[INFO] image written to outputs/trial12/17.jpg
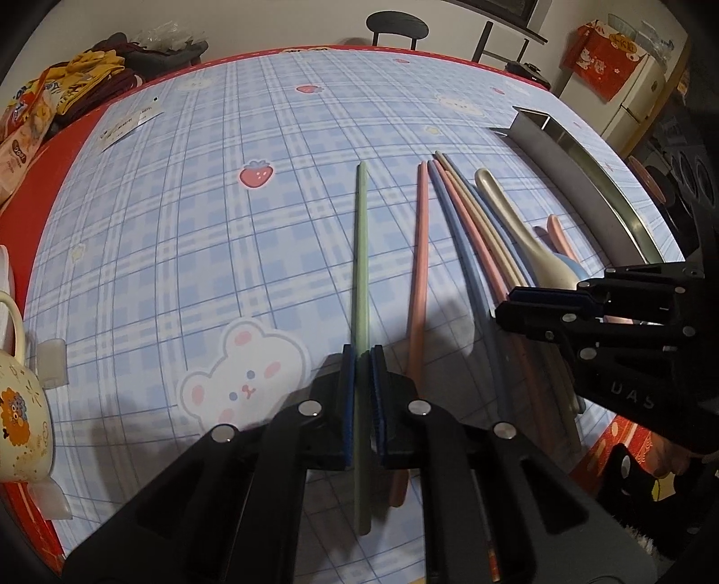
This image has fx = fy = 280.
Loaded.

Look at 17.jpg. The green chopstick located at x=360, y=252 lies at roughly 15.5 centimeters from the camera.
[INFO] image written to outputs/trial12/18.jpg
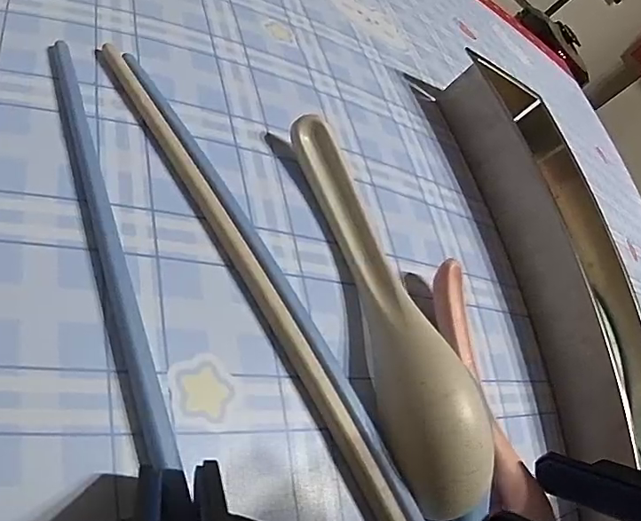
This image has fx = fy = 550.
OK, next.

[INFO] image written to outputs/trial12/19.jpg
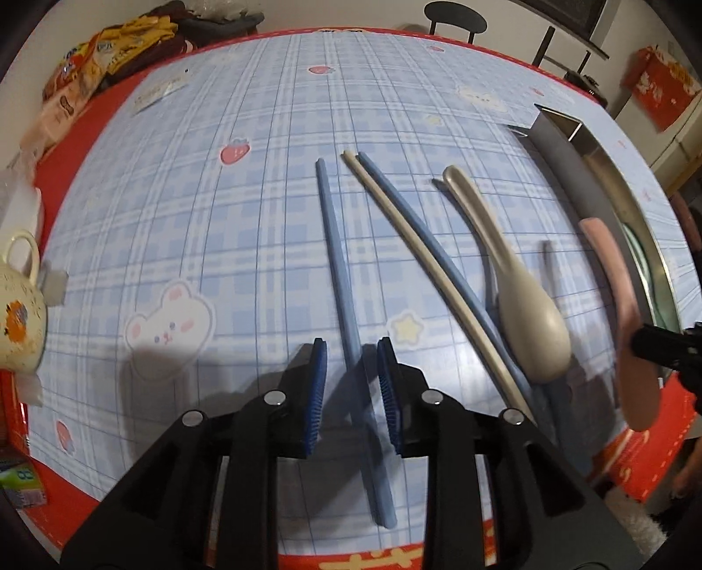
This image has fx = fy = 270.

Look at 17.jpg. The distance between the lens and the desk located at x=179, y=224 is 14.8 centimeters.
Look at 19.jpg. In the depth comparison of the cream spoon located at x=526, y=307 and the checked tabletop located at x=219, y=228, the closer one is the cream spoon.
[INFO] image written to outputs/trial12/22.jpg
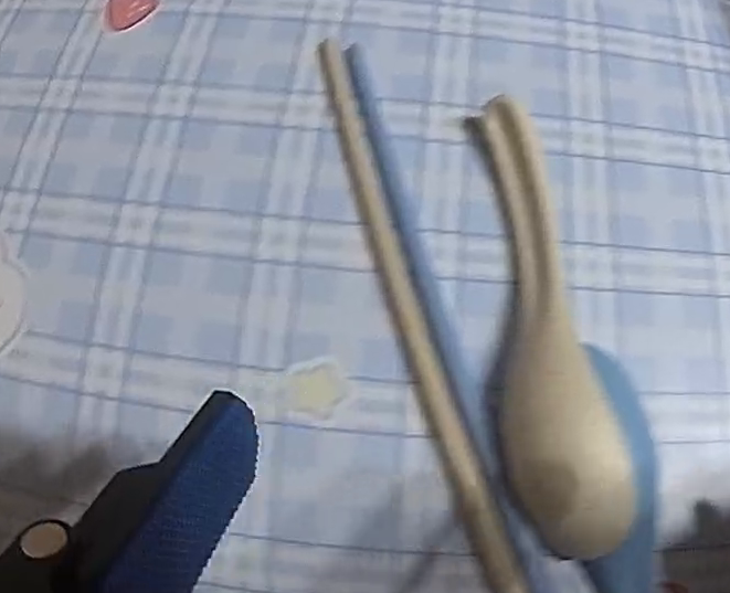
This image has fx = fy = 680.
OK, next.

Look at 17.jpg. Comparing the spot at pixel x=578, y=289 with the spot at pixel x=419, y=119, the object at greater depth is the spot at pixel x=419, y=119.
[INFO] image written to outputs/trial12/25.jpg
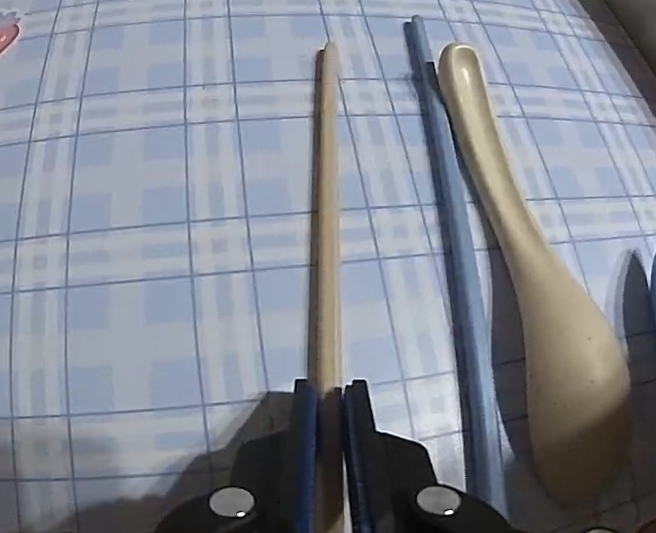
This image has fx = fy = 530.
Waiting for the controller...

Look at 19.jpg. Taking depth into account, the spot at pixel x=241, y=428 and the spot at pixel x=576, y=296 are 21.7 centimeters apart.
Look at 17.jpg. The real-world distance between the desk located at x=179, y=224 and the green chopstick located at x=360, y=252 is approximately 11.9 centimeters.
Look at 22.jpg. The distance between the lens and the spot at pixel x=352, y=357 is 20.5 centimeters.
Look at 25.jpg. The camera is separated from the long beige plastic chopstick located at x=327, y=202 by 15.0 centimeters.
